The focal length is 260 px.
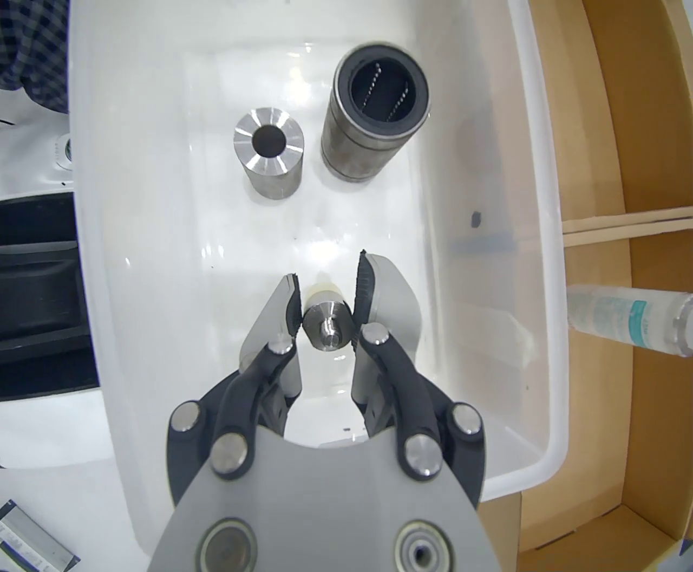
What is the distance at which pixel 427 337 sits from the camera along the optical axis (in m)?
0.209

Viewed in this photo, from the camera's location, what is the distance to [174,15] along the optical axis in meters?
0.149

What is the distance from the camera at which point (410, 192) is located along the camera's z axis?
202 millimetres

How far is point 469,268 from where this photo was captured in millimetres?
163

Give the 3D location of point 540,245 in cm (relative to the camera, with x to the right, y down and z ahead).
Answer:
(9.2, -1.3, 11.3)

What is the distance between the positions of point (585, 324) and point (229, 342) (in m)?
0.273

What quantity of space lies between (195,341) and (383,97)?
0.633ft

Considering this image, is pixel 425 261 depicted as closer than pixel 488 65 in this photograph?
No

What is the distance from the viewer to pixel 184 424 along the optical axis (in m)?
0.066

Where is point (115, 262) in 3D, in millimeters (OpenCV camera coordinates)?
(-97, -5, 110)

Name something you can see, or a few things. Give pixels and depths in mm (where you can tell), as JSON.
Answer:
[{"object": "smaller steel bushing", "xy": [271, 148], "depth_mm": 145}, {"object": "small white bottle", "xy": [623, 318]}, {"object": "dark linear bearing", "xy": [376, 116]}, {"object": "bin", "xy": [541, 216], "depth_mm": 111}]

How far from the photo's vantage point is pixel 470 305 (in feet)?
0.548

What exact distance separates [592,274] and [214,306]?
329mm

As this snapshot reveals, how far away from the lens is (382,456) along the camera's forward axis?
2.23 inches

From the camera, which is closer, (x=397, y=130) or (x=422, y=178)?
(x=397, y=130)

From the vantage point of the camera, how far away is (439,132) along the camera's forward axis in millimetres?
173

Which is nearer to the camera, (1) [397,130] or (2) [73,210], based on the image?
(1) [397,130]

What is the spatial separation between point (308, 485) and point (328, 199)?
0.566ft
